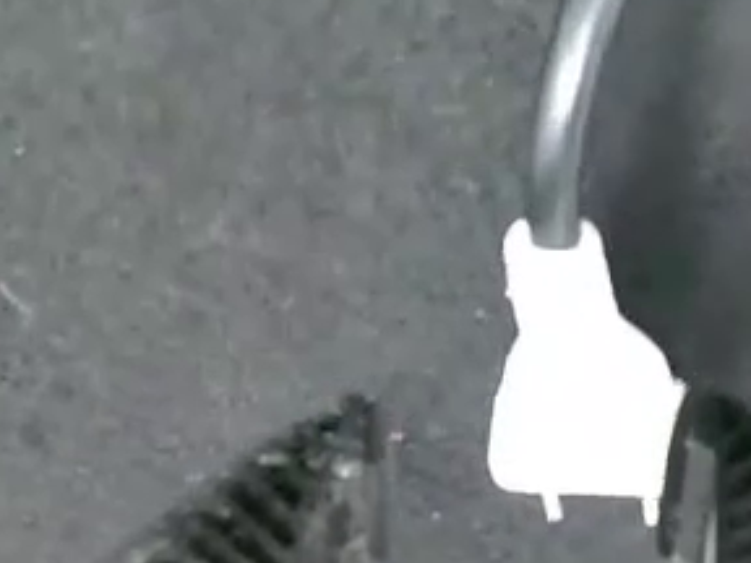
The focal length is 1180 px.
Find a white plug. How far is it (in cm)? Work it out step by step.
Location: (585, 407)
Opposite edges: (580, 493), (600, 239)
Apparent size = sqrt((600 - 580)^2 + (493 - 239)^2) = 255 px
Actual size ≈ 2.8 cm
Depth = focal length * actual size / apparent size = 1180 * 2.8 / 255 = 13.0 cm
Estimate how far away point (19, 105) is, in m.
0.134
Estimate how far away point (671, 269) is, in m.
0.137
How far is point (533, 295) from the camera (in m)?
0.122
